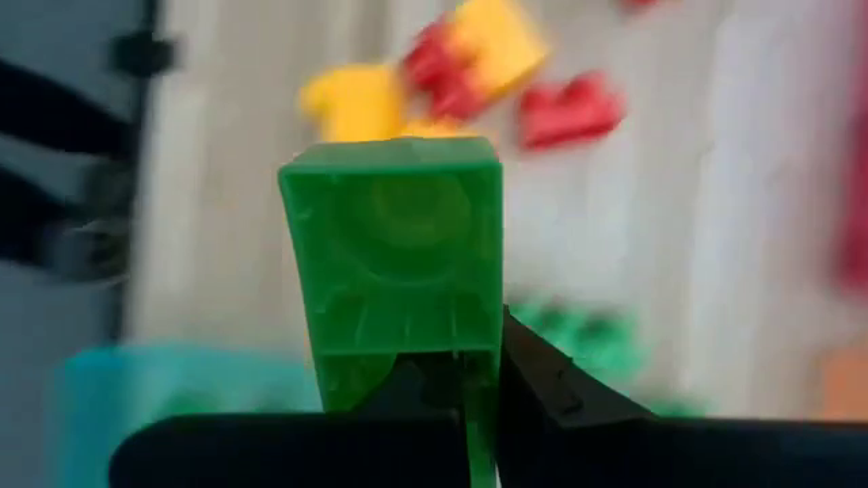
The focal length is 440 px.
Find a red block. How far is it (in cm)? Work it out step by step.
Pixel: (574, 113)
Edge pixels: (520, 118), (620, 102)
Apparent size = sqrt((620 - 520)^2 + (118 - 102)^2) = 101 px
Physical size ≈ 6.7 cm
Distance from the camera = focal length * physical size / apparent size = 440 * 6.7 / 101 = 29.2 cm
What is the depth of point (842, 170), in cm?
30.3
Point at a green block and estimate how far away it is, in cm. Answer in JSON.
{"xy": [393, 201], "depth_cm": 7.0}
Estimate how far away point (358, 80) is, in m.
0.313
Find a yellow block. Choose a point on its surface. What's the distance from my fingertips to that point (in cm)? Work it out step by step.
Where the fingertips would meet: at (478, 320), depth ≈ 10.9 cm
Yellow block: at (354, 100), depth ≈ 31.2 cm
Ahead = object depth - fingertip depth = 31.2 - 10.9 = 20.3 cm
Right of the fingertips ≈ -6.8 cm
Down from the fingertips ≈ -12.1 cm
Straight-line distance = sqrt(ahead^2 + right^2 + down^2) = sqrt(20.3^2 + (-6.8)^2 + (-12.1)^2) = 24.6 cm
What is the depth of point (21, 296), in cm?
104.2
